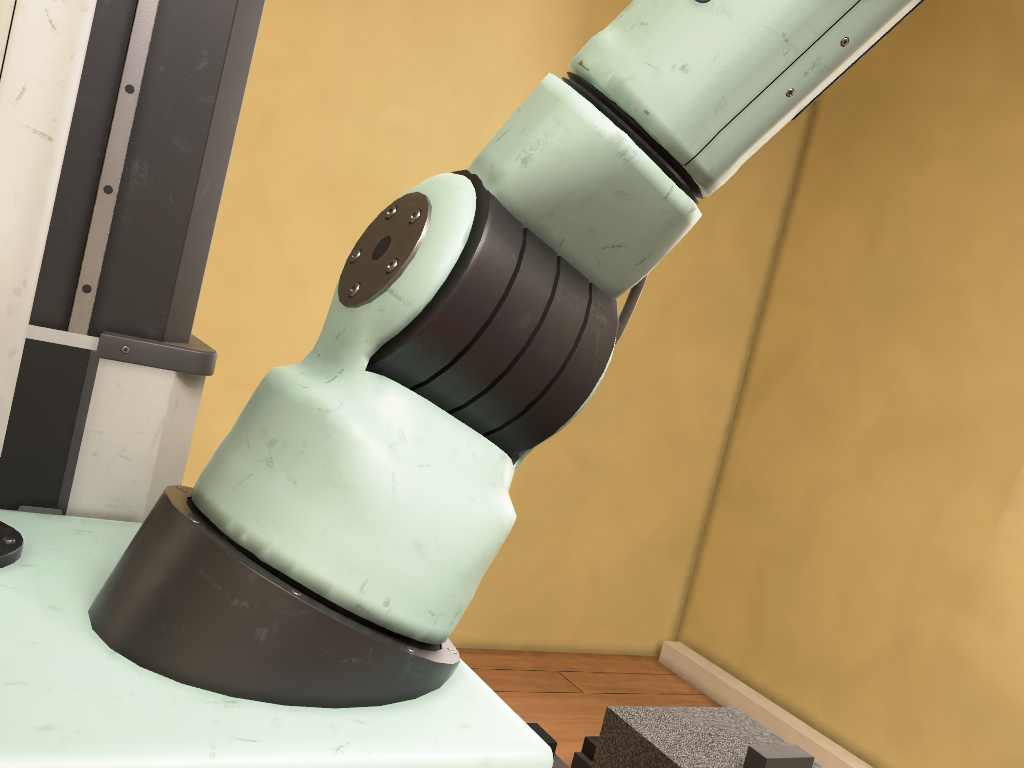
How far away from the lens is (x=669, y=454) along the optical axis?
135.74 inches

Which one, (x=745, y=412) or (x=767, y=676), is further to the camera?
(x=745, y=412)

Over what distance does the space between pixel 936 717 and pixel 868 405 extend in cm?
94.2

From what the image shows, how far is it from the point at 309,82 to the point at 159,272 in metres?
2.182

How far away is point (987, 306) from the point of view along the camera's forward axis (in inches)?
108.65

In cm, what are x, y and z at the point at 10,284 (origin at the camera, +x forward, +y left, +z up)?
(45.9, 24.0, 4.8)

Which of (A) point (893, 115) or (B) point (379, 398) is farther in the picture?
(A) point (893, 115)

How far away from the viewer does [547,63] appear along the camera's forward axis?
294.5 cm

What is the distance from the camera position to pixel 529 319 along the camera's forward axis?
1.483ft

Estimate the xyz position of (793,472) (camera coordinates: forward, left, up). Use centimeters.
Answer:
(326.8, -95.9, -30.1)

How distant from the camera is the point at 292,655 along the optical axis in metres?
0.402

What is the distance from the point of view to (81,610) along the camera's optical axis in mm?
447

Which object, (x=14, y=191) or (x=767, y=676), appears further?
(x=767, y=676)

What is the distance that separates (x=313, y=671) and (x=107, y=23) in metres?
0.393

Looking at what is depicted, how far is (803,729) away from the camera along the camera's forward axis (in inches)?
116.57

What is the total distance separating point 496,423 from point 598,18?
279.4cm

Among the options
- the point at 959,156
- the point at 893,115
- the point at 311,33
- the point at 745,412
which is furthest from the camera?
the point at 745,412

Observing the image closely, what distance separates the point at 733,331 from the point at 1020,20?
1.302m

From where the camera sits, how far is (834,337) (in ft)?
10.561

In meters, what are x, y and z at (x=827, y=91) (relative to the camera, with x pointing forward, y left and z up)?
(3.444, -1.133, 1.050)

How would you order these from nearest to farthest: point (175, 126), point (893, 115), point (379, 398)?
point (379, 398), point (175, 126), point (893, 115)

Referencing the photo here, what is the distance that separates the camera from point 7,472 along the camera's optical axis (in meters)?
0.567

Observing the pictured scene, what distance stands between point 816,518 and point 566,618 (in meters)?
0.917
